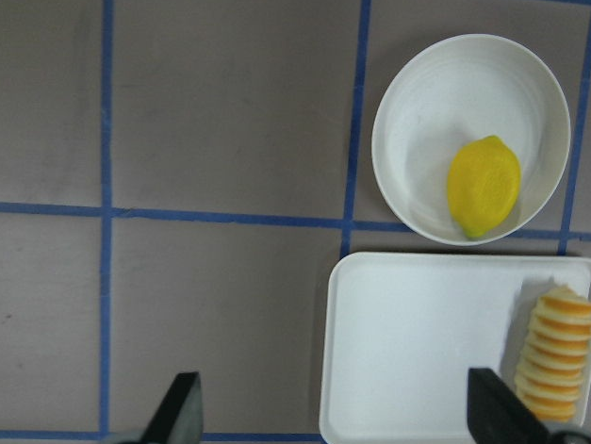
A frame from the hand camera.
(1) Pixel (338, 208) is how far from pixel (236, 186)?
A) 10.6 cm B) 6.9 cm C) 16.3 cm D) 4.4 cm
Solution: A
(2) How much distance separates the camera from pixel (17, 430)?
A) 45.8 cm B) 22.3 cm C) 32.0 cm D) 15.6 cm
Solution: A
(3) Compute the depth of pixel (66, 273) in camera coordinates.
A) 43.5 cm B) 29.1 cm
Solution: A
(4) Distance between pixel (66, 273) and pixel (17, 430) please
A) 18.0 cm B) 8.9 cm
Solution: A
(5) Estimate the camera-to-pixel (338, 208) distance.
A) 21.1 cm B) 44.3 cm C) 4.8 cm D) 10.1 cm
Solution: B
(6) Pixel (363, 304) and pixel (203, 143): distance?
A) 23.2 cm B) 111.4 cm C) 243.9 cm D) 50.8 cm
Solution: A
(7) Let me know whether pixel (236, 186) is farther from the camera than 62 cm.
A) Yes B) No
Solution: B
